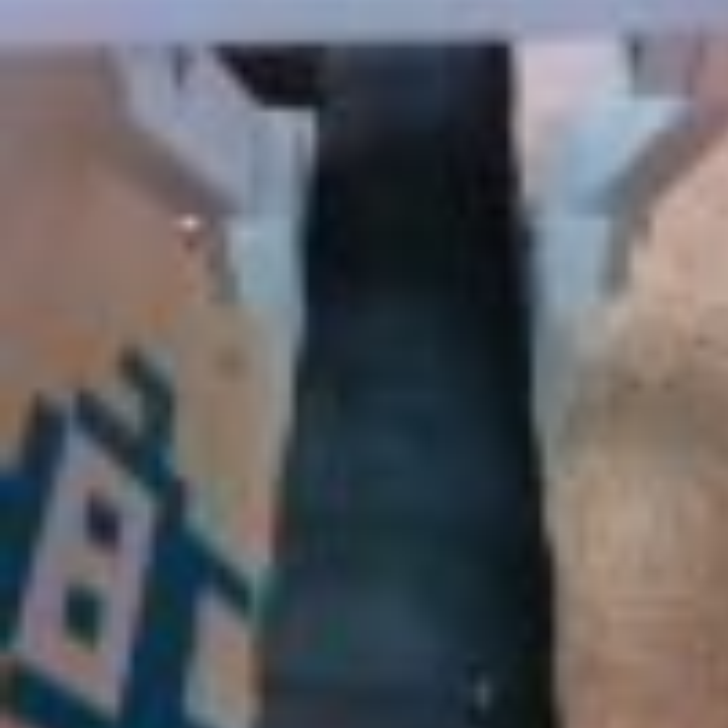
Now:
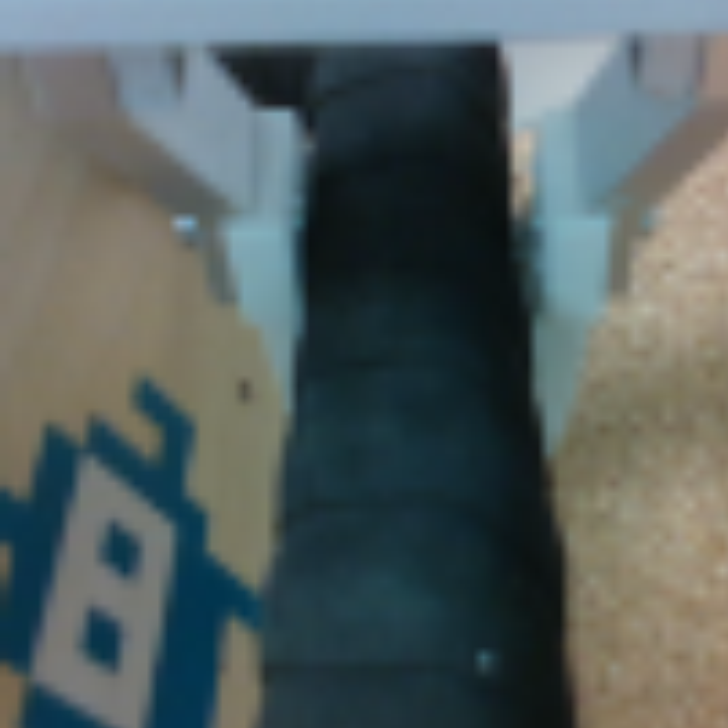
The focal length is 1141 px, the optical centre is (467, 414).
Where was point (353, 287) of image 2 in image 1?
moved
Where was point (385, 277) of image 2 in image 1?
moved
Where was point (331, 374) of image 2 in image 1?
moved
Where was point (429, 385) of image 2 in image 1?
moved
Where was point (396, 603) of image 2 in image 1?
moved
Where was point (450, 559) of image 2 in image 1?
moved
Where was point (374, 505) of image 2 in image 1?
moved
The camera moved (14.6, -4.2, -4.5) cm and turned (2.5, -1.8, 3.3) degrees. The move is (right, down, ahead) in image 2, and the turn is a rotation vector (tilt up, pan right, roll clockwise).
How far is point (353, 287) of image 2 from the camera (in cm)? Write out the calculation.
Match in image 1: it moved, so can't triangulate
Depth ≈ 14.7 cm
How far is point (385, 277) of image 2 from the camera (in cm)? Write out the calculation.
Match in image 1: it moved, so can't triangulate
Depth ≈ 14.6 cm
